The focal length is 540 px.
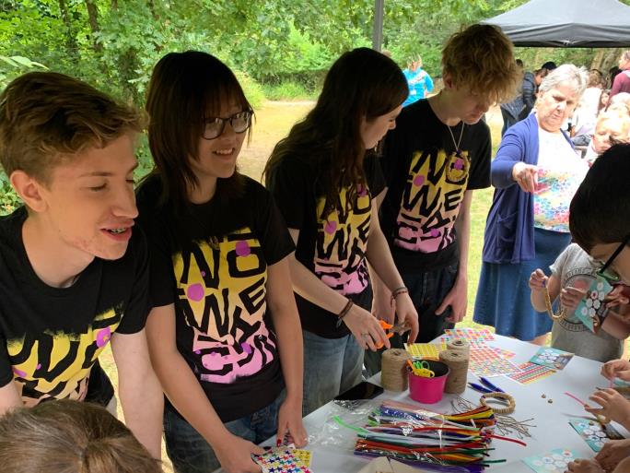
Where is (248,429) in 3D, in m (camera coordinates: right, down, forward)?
(-0.18, 0.51, 1.42)

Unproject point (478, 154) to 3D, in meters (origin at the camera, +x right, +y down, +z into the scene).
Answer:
(0.66, -0.33, 2.19)

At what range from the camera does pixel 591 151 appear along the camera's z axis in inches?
164

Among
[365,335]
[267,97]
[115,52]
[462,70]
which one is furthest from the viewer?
[267,97]

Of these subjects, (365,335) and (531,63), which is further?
(531,63)

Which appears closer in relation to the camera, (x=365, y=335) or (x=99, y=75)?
(x=365, y=335)

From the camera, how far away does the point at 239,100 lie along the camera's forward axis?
1340mm

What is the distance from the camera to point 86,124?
3.24 feet

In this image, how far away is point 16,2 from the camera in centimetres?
371

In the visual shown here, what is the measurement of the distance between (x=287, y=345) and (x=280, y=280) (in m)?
0.18

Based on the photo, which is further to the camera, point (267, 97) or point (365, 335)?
point (267, 97)

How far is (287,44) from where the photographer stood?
4348mm

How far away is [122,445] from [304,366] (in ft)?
3.86

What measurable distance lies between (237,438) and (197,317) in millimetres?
305

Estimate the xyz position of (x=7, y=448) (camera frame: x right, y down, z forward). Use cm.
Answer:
(-34, 23, 60)

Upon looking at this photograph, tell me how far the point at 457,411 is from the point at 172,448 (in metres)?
0.78

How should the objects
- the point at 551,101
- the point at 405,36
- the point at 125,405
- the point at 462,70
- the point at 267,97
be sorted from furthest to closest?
the point at 267,97 → the point at 405,36 → the point at 551,101 → the point at 462,70 → the point at 125,405

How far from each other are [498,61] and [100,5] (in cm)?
307

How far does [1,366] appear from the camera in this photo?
1.01 m

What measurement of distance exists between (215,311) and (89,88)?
22.8 inches

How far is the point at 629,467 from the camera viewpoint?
3.77ft

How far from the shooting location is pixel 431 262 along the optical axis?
2.10 meters

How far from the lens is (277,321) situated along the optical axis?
151cm
